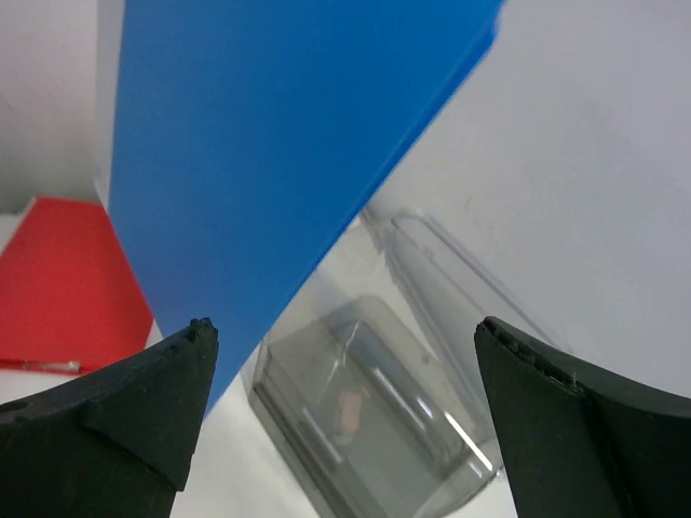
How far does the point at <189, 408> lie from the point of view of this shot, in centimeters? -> 12.1 centimeters.
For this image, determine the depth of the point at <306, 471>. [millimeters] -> 527 millimeters.
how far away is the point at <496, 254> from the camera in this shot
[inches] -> 27.9 inches.
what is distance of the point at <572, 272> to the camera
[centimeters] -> 59.0 centimeters.
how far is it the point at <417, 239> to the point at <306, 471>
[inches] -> 12.6 inches.
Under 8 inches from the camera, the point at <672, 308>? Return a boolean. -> False
